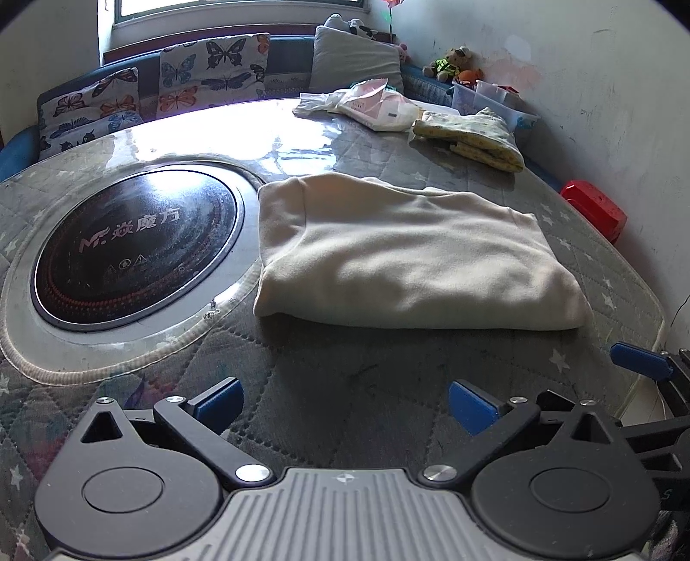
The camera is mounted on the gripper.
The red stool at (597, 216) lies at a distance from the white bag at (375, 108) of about 107.3 cm.
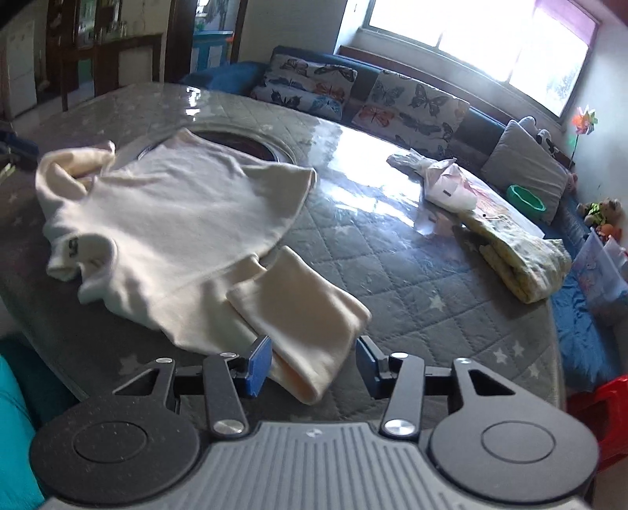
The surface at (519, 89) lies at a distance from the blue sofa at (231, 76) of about 237.6 cm.
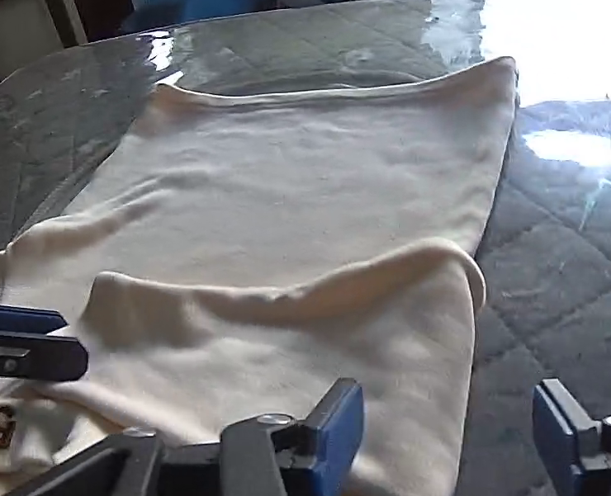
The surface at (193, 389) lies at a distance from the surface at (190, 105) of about 28.6 cm.
